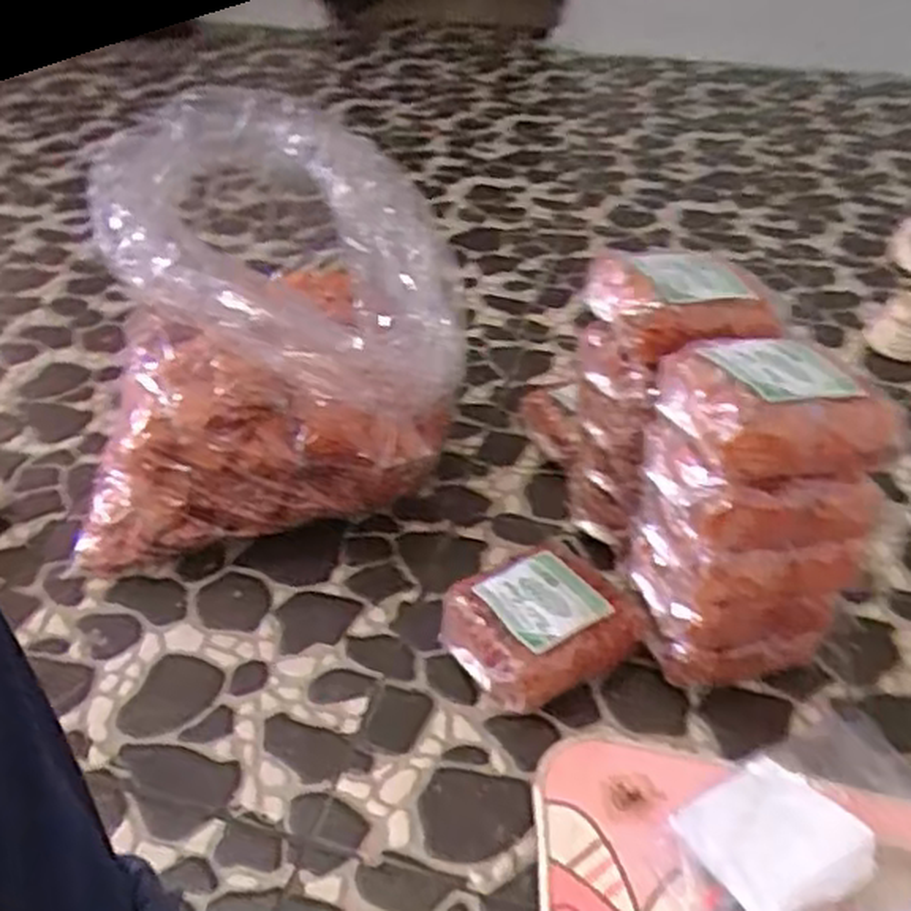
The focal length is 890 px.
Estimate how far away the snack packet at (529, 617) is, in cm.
80.7
